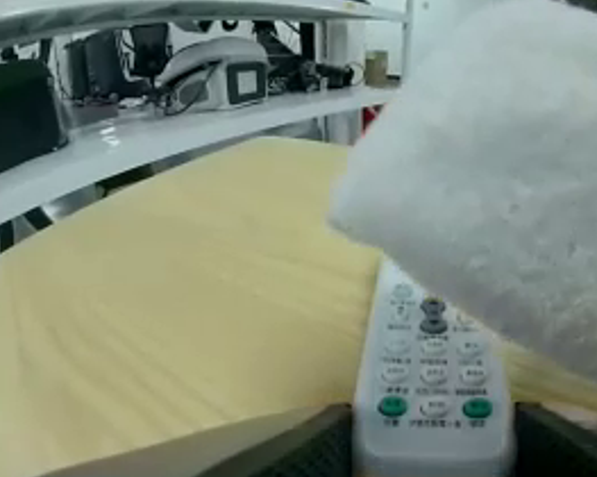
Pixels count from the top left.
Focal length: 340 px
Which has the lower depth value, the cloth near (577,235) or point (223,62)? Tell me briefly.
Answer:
The cloth near (577,235) sits closer.
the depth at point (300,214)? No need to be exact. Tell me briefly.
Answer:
252 millimeters, roughly.
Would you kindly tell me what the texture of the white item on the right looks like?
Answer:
It looks soft and fluffy, with a fuzzy, fleece-like surface.
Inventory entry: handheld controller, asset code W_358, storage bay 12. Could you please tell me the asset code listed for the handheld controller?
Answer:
The asset code listed is W_358.
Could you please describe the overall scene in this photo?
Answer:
A gripper is holding a pale handheld device with buttons above a surface covered in smooth yellow material. A fluffy white item fills the right side of the view. Behind them, white shelves hold assorted dark and light equipment.
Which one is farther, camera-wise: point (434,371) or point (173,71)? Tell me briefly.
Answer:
Point (173,71) is farther.
